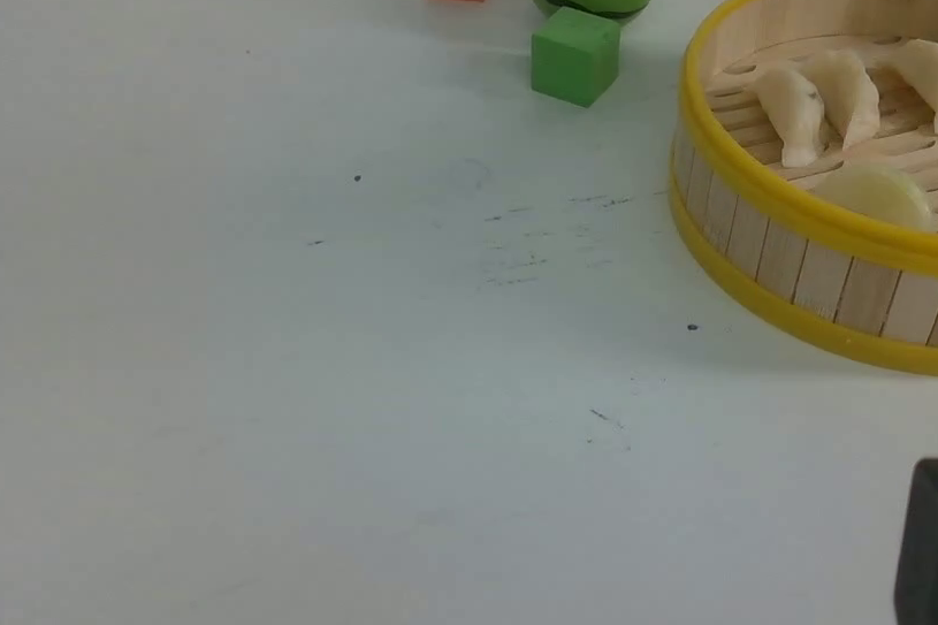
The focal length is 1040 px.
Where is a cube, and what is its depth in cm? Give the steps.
Position in the image: (578, 38)
Opposite edges: (560, 99), (588, 13)
Size in the image = sqrt((588 - 560)^2 + (99 - 13)^2) = 90 px
Real size ≈ 4.7 cm
Distance from the camera = focal length * real size / size in the image = 1040 * 4.7 / 90 = 54.3 cm
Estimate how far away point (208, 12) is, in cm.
59.8
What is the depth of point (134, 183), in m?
0.482
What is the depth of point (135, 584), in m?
0.335
